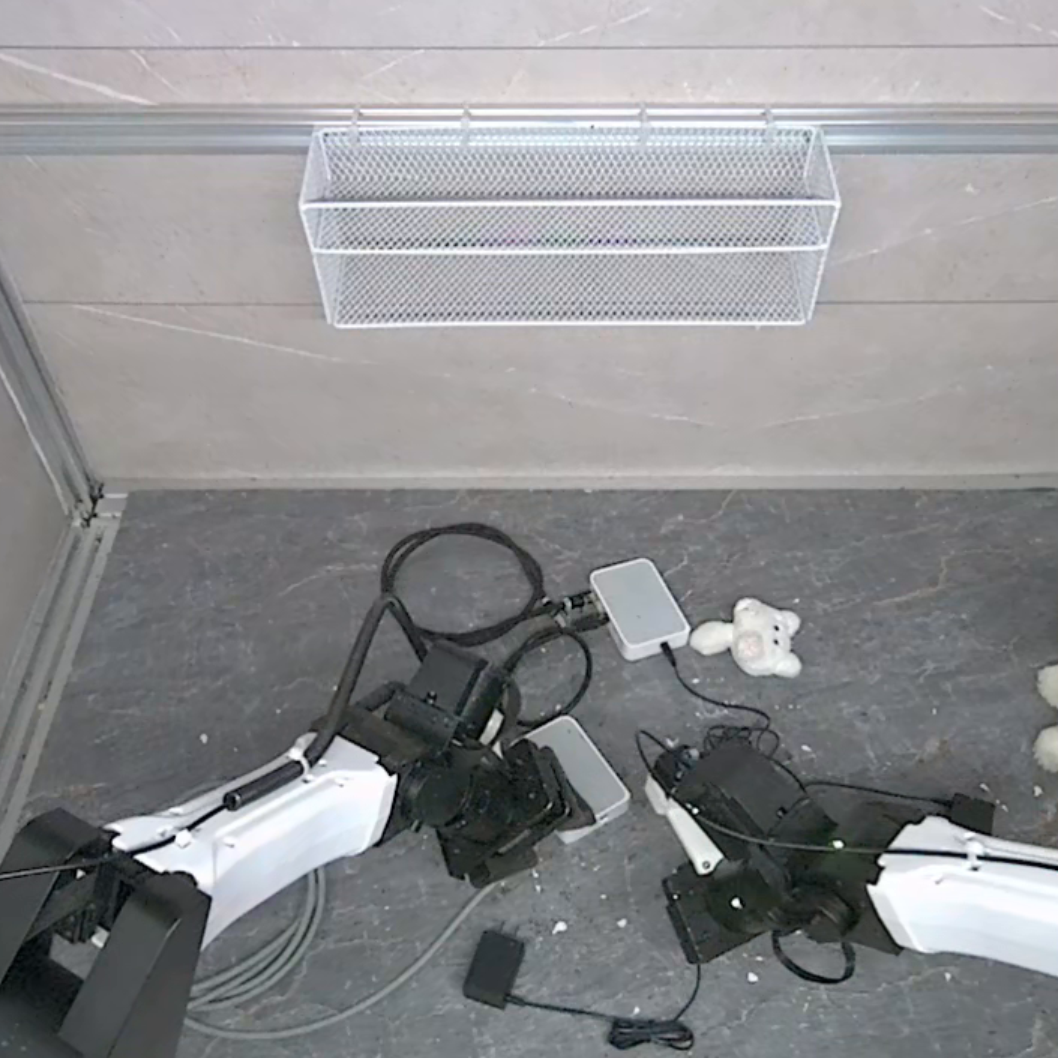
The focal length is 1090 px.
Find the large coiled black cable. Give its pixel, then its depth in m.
(425, 535), 1.173 m
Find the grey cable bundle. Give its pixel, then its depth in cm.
(318, 895), 91.3 cm
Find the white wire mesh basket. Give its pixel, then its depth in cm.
(653, 237), 96.2 cm
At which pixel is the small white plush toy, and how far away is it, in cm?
(757, 637), 105.2 cm
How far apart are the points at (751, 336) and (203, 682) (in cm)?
64.8
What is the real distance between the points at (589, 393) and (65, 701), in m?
0.613
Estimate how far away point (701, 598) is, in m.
1.137
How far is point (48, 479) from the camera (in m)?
1.227
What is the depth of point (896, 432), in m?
1.225
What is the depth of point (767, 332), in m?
1.119
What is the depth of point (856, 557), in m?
1.175
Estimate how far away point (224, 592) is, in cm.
114.2
